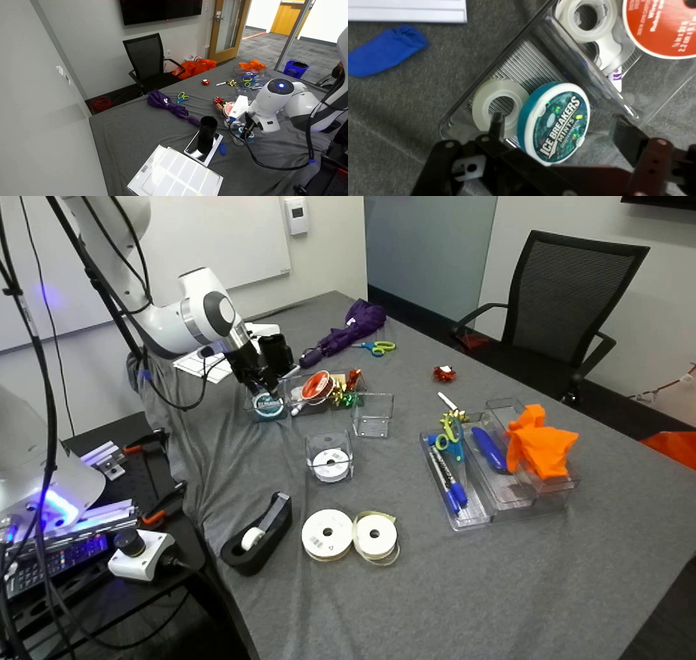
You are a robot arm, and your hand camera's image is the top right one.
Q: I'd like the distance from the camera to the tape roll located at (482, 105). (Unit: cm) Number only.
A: 19
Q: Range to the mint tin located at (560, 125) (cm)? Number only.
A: 18
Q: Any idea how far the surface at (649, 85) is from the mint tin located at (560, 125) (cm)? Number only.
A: 13
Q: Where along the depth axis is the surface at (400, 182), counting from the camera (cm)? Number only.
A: 20
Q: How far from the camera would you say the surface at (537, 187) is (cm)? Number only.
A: 7
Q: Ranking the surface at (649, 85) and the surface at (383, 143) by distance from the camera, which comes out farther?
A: surface at (649, 85)
